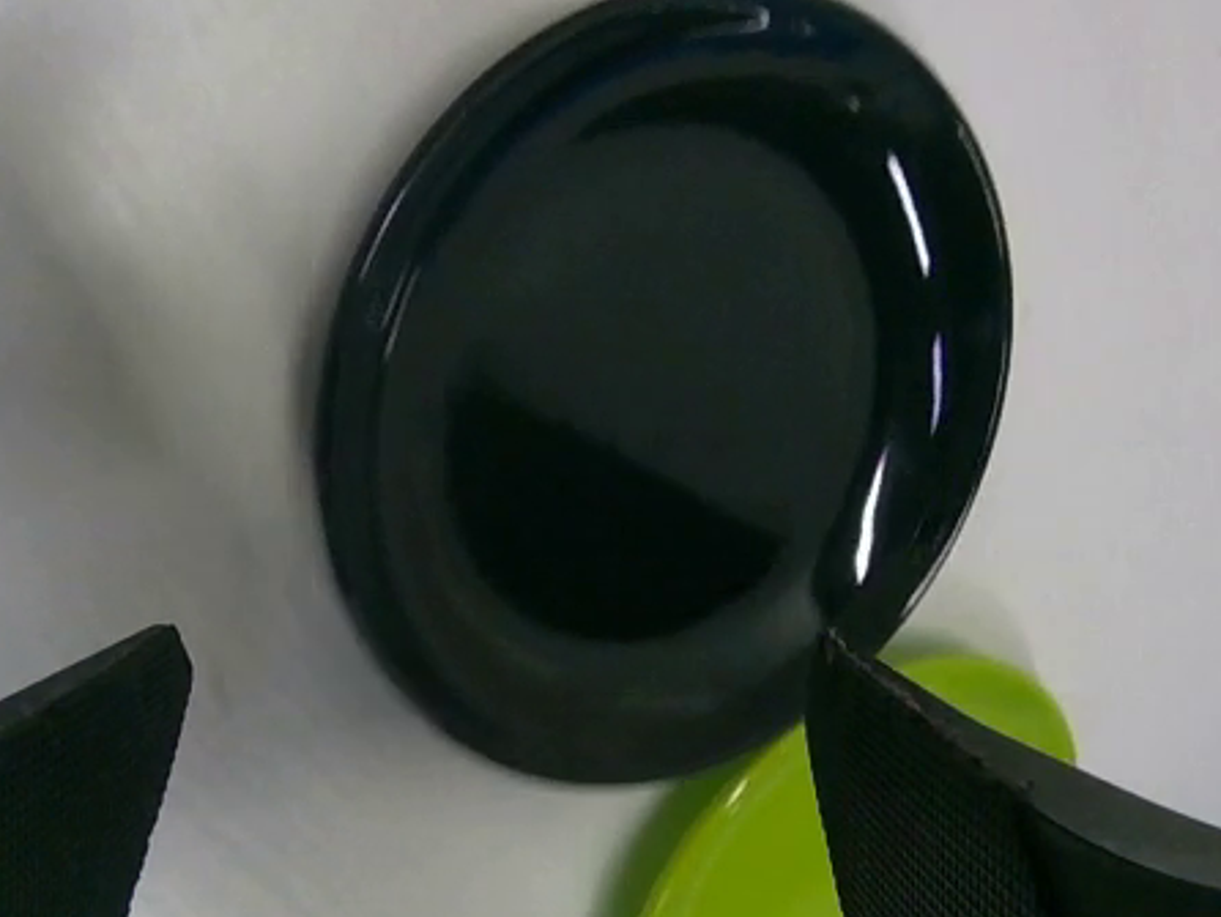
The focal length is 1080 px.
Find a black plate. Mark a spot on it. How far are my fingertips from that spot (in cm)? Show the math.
Where the fingertips would meet: pixel (487, 647), depth ≈ 14.9 cm
Black plate: pixel (674, 327), depth ≈ 20.3 cm
Ahead = object depth - fingertip depth = 20.3 - 14.9 = 5.4 cm
Right of the fingertips ≈ 3.3 cm
Down from the fingertips ≈ -5.4 cm
Distance = √(ahead² + right² + down²) = √(5.4² + 3.3² + (-5.4)²) = 8.3 cm
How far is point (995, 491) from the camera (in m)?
0.269
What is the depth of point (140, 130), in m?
0.156
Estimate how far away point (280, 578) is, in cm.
18.9
